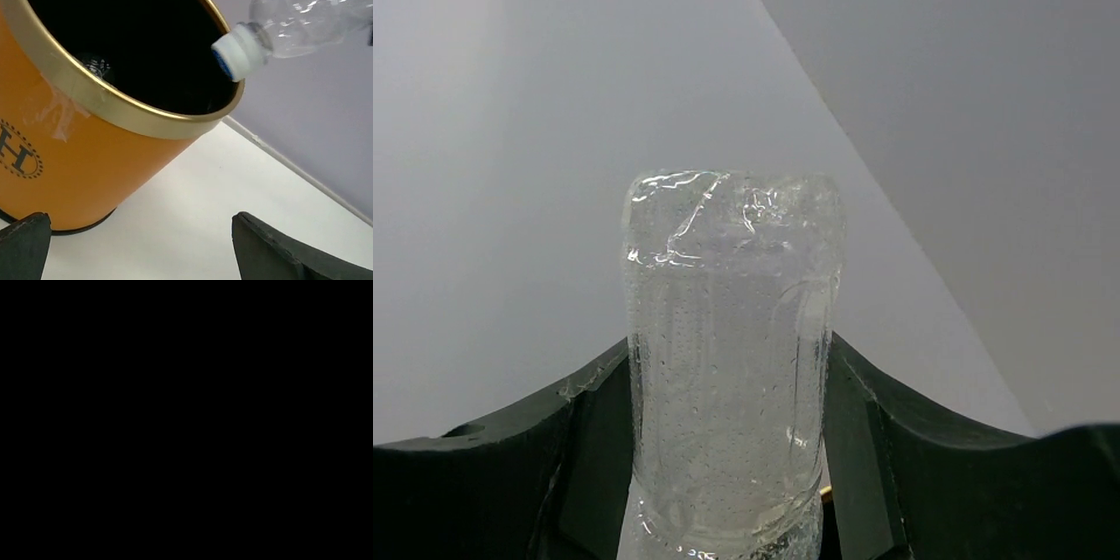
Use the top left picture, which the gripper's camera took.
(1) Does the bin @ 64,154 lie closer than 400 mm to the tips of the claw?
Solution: Yep.
